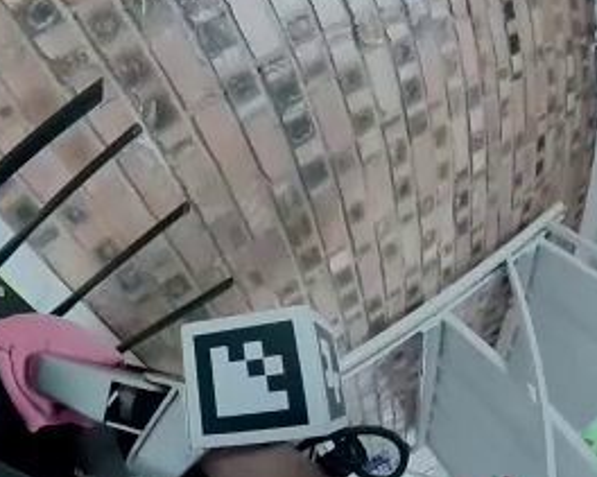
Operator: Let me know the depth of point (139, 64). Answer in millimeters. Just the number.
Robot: 428
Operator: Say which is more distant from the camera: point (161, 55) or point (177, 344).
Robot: point (177, 344)
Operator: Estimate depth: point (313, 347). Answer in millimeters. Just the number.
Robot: 165
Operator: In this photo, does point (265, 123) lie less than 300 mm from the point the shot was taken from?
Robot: no
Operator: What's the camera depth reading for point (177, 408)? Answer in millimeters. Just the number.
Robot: 148
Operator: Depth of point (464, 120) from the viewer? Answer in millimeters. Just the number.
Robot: 792
